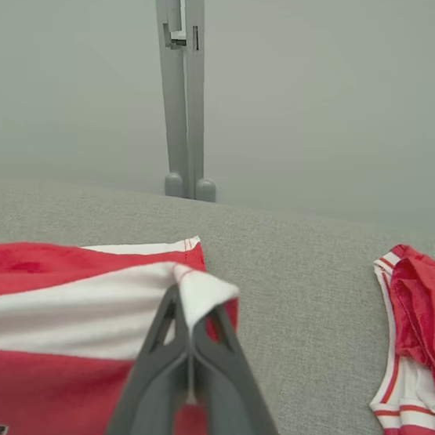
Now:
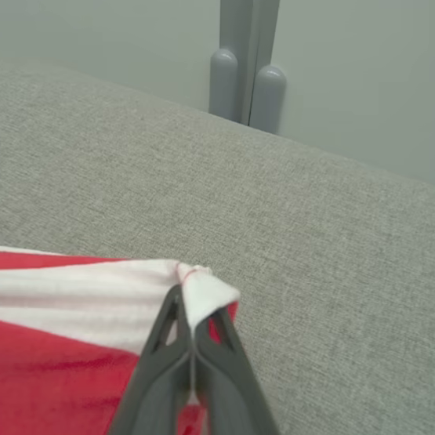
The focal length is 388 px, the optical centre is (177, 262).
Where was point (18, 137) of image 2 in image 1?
[82, 211]
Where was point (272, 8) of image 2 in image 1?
[199, 145]
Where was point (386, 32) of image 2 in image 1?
[266, 151]
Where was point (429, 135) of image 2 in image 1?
[308, 205]
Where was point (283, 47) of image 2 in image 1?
[210, 166]
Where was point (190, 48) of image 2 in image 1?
[151, 173]
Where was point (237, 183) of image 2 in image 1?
[196, 218]
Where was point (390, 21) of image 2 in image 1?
[267, 145]
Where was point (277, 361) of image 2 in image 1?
[225, 271]
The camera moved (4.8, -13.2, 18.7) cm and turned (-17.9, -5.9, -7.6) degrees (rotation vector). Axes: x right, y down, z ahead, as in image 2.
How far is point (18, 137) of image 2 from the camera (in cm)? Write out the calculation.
Same point in image 1: (82, 211)
Lens distortion: small
Corrected for the turn = (82, 211) rotated by (17.9, 5.9, 7.6) degrees = (133, 70)
Disparity in x = 133 - 18 = 115 px
Pixels from centre = 133 - 177 = -44 px
Depth = (focal length * move right - pixels from centre * move ahead) / disparity = (388 * 4.8 - (-44) * 18.7) / 115 = (1862.4 - (-822.8)) / 115 = 2685.2 / 115 = 23.3 cm
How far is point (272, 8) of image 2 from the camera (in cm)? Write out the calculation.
Same point in image 1: (199, 145)
Lens distortion: small
Corrected for the turn = (199, 145) rotated by (17.9, 5.9, 7.6) degrees = (274, -1)
Disparity in y = -1 - 8 = -9 px, too small to triangulate
Depth: about 42.3 cm
